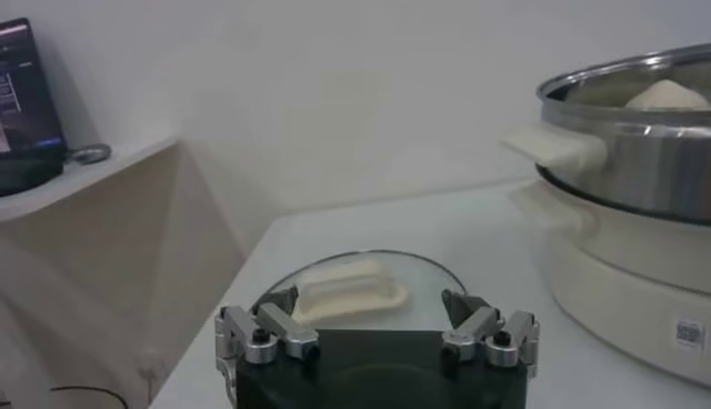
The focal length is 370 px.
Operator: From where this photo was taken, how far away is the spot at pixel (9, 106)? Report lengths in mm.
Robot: Maybe 734 mm.
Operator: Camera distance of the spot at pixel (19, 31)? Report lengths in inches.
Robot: It's 27.8 in away.
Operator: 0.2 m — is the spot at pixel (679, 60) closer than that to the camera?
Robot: no
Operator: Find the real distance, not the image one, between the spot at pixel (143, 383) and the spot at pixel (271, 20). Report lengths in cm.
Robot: Straight line: 104.8 cm.
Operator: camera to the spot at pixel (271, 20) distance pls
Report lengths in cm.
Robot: That's 64.0 cm.
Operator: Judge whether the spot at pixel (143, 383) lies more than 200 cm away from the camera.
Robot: no
